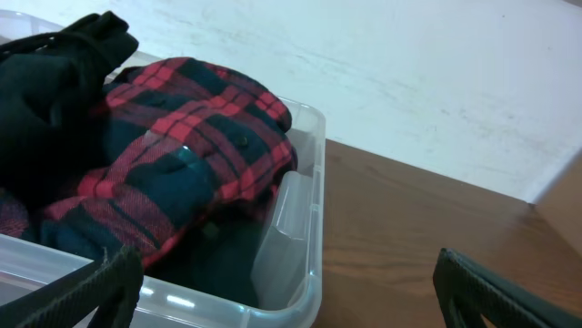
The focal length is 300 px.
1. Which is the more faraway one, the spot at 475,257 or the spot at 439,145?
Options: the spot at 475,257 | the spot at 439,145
the spot at 439,145
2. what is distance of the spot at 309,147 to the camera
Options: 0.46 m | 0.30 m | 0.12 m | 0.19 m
0.30 m
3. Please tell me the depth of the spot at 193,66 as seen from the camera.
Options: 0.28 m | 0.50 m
0.28 m
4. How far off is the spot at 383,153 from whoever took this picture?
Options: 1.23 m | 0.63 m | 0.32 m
0.63 m
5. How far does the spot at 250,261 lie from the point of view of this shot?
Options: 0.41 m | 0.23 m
0.23 m
